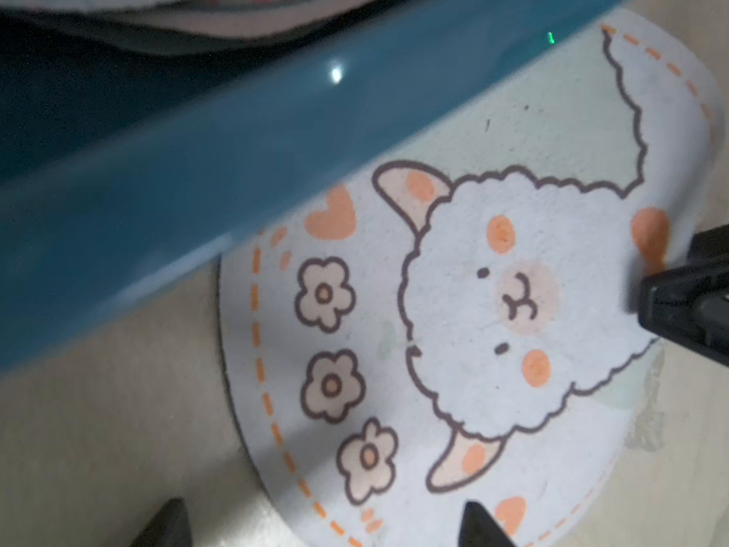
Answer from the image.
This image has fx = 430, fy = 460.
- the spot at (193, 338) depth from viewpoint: 0.091 m
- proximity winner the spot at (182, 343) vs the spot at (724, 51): the spot at (182, 343)
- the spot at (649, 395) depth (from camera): 0.182 m
